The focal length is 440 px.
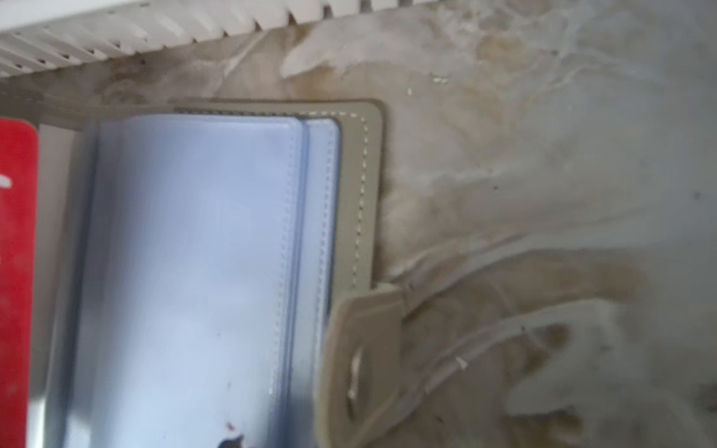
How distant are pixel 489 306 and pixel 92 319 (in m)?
0.104

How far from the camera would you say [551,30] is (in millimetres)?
111

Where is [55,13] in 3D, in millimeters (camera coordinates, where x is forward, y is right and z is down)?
(84, -66, -43)

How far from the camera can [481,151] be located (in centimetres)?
11.0

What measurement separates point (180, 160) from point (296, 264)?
0.040m

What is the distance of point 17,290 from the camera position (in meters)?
0.081

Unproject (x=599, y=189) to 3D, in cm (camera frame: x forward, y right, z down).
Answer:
(10.7, 5.1, -0.7)

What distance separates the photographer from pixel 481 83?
11.2 centimetres

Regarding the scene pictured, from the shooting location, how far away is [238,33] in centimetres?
12.0

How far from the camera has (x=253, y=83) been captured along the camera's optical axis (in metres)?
0.119

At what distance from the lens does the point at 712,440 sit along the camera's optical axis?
101 mm

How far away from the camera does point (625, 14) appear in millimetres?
109

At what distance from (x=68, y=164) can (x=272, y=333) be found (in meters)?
0.079

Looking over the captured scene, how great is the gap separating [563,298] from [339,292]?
49 millimetres

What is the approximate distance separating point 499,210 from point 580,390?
39mm

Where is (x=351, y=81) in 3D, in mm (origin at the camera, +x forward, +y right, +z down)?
(116, -3, -35)

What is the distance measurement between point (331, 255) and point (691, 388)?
77 mm

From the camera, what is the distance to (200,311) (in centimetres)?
10.6
